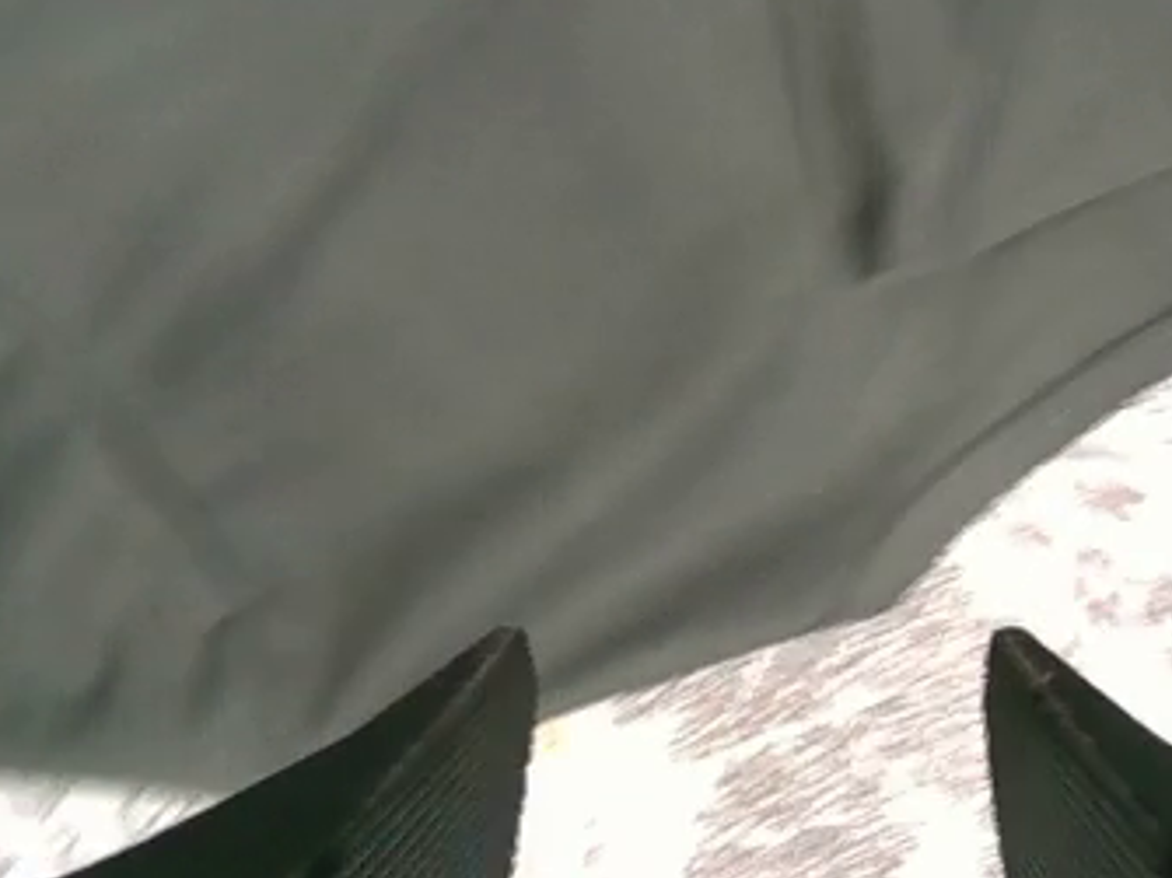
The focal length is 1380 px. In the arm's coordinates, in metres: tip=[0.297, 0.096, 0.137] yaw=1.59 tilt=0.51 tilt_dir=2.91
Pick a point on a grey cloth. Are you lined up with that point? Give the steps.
Grey cloth: pixel (351, 148)
Going straight down, the gripper lands at: (673, 337)
Gap right in the picture ≈ -0.056 m
Gap up in the picture ≈ 0.037 m
Picture right, in the arm's axes = (cos(yaw), sin(yaw)) = (cos(1.59), sin(1.59)) = (-0.019, 1.000)
Picture up, in the arm's axes = (-sin(yaw), cos(yaw)) = (-1.000, -0.019)
Move = gap right × picture right + gap up × picture up = -0.056 × (-0.019, 1.000) + 0.037 × (-1.000, -0.019) = (-0.036, -0.057) m
Goal = tip + move = (0.297, 0.096) + (-0.036, -0.057) = (0.261, 0.039) m
Distance to move = √((-0.036)² + (-0.057)²) = 0.067 m
Lined up (within 0.02 m)? 0.067 ≥ 0.02, so no
